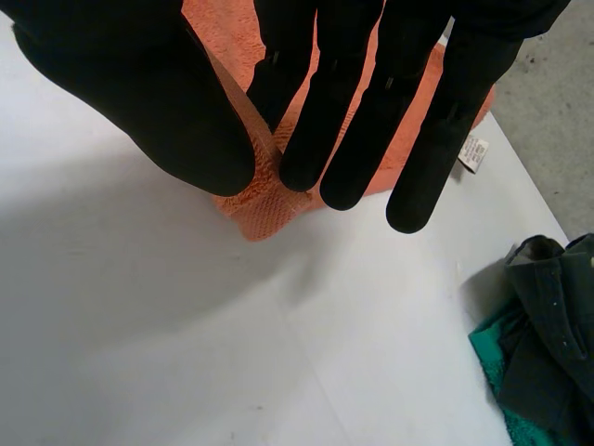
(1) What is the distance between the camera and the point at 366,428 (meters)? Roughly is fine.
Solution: Roughly 0.17 meters.
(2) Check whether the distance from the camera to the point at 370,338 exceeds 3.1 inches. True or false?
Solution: True.
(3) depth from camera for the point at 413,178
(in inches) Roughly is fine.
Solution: Roughly 5 inches.
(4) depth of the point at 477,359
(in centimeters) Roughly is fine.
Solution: Roughly 24 centimeters.
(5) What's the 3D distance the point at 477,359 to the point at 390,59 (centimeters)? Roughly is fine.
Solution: Roughly 21 centimeters.
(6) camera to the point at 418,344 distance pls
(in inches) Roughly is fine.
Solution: Roughly 8 inches.
